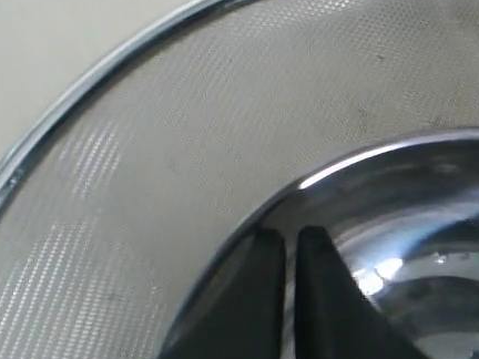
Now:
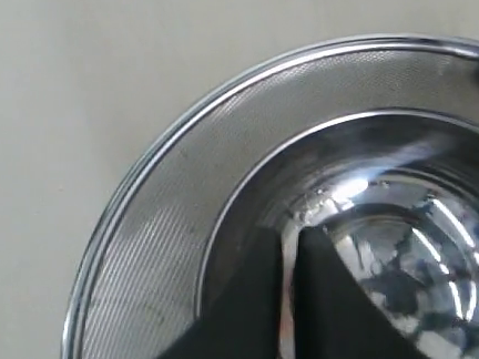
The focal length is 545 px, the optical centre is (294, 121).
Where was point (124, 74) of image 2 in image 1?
[23, 88]
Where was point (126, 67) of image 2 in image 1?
[26, 77]
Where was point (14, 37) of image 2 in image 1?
out of view
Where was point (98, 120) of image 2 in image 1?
out of view
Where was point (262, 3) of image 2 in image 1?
out of view
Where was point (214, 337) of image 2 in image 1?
on the gripper
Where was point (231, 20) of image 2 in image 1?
out of view
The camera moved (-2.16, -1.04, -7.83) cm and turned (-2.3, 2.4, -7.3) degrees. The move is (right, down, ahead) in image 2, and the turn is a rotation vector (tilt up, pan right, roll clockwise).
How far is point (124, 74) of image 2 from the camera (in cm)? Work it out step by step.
Match in image 1: (23, 88)
Lens distortion: small
With the camera's turn undone = (23, 88) rotated by (2.3, -2.4, 7.3) degrees = (1, 28)
Shift in x = 1 − 124 = -123 px
Pixels from centre = 1 − 294 = -293 px
Depth = (focal length × move right − pixels from centre × move ahead) / shift = (545 × (-2.16) − (-293) × (-7.83)) / (-123) = (-1177.2 − 2294.19) / (-123) = -3471.39 / (-123) = 28.2 cm
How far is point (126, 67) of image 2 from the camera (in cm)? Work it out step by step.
Match in image 1: (26, 77)
Lens distortion: small
With the camera's turn undone = (26, 77) rotated by (2.3, -2.4, 7.3) degrees = (5, 18)
Shift in x = 5 − 126 = -121 px
Pixels from centre = 5 − 294 = -289 px
Depth = (focal length × move right − pixels from centre × move ahead) / shift = (545 × (-2.16) − (-289) × (-7.83)) / (-121) = (-1177.2 − 2262.87) / (-121) = -3440.07 / (-121) = 28.4 cm
